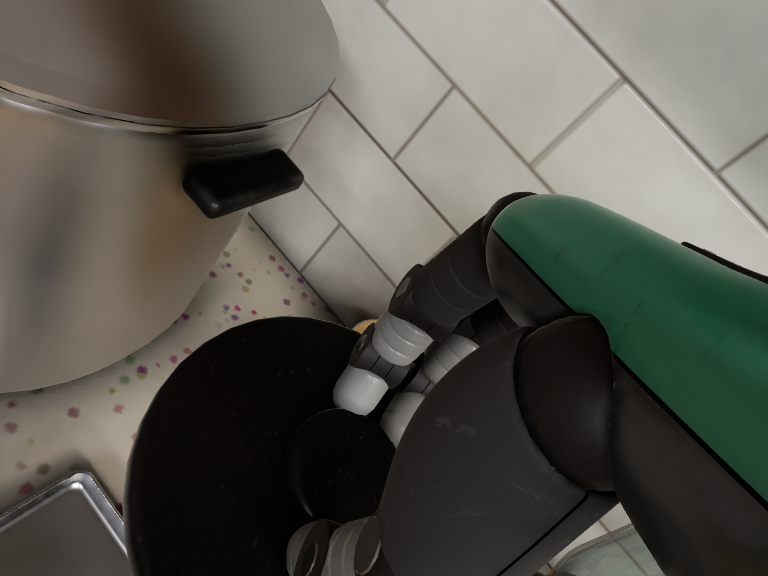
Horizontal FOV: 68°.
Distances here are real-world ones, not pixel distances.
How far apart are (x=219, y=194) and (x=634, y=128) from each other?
327mm

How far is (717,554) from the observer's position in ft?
0.220

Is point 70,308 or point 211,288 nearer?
point 70,308

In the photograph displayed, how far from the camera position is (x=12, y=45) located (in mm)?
228

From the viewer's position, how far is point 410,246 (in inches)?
23.36

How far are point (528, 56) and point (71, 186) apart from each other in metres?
0.360

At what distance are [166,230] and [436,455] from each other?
0.930ft

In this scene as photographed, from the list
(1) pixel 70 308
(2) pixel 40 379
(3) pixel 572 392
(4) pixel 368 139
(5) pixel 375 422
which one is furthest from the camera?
(4) pixel 368 139

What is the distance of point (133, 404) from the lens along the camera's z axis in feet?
1.602

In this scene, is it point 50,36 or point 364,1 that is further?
point 364,1

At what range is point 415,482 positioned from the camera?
4.23 inches

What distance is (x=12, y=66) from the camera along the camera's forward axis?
0.225m

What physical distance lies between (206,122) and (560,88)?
30.6 centimetres

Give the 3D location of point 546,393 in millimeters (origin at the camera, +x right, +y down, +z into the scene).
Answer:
(26, 17, 92)

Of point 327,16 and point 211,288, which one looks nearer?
point 327,16

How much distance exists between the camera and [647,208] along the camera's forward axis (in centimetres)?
46.1

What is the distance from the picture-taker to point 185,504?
183mm

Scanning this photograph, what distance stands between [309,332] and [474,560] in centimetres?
15.7

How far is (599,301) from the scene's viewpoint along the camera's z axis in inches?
3.83

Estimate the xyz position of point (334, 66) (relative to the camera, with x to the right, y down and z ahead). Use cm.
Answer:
(-3.4, -15.1, 38.5)

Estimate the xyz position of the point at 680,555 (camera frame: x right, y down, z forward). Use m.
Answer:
(0.038, 0.034, 0.072)

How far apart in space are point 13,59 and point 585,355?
0.814 feet

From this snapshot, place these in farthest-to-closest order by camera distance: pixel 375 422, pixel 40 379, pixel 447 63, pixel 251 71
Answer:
1. pixel 447 63
2. pixel 40 379
3. pixel 251 71
4. pixel 375 422
